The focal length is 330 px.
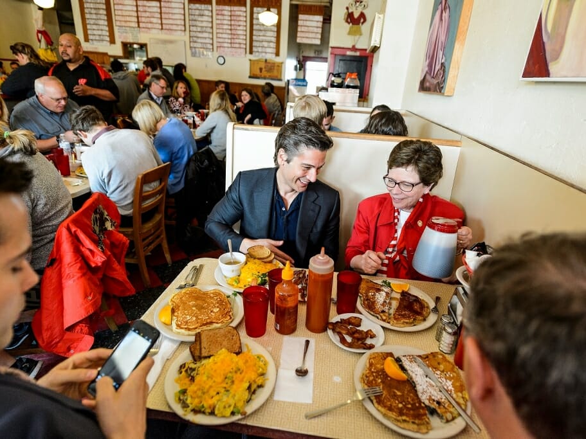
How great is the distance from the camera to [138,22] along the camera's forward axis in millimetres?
8334

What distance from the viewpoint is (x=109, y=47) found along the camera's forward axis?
28.3ft

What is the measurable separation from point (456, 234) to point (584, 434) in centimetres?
85

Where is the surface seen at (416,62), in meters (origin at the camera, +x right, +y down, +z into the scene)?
(1.37, -1.74, 3.65)

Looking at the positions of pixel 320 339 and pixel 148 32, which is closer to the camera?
pixel 320 339

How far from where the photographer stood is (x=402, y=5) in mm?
3967

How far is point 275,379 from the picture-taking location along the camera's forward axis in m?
0.88

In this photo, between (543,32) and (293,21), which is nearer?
(543,32)

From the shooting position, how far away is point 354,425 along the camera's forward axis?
79 cm

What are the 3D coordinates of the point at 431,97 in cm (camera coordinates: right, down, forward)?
(121, -106, 287)

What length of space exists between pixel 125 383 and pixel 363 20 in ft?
27.4

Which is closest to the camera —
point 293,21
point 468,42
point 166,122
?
point 468,42

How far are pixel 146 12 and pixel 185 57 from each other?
1299 millimetres

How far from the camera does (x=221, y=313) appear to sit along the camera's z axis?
1.11 meters

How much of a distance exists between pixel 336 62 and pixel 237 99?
2584 mm

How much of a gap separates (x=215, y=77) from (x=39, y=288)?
8075mm

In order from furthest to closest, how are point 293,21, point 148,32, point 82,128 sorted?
1. point 293,21
2. point 148,32
3. point 82,128

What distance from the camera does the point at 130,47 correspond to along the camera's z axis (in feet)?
28.4

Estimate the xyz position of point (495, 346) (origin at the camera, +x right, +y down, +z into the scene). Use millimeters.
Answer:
(287, 179, 466)

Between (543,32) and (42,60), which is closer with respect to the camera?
(543,32)

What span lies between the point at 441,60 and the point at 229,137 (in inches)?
68.9

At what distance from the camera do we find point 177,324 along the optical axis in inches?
41.4

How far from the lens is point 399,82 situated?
431 cm
